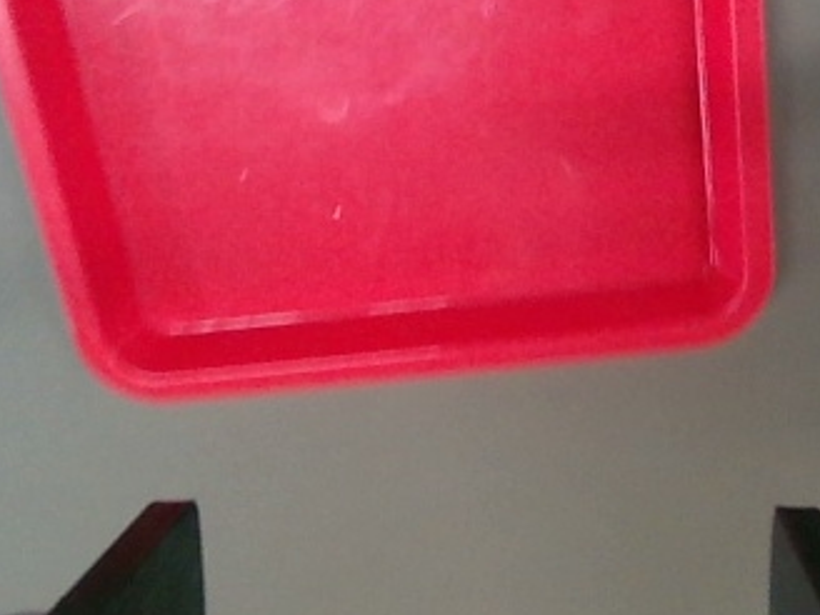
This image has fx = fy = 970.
Find the offset of the red tray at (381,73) from the fingertip point, expressed in the gripper frame. Reply in plain English. The fingertips need to go 6.7 centimeters to the left, 9.4 centimeters up and 29.2 centimeters forward.
